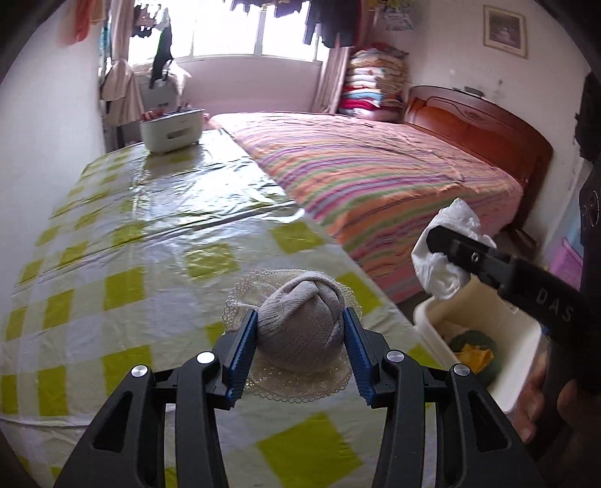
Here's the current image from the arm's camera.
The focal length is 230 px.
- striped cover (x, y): (375, 176)
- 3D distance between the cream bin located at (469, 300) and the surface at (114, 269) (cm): 54.1
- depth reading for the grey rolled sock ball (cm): 10.8
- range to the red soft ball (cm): Red soft ball not visible
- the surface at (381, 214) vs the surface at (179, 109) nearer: surface at (381, 214)
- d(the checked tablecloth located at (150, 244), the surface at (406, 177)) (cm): 58.0
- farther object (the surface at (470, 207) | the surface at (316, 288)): surface at (470, 207)
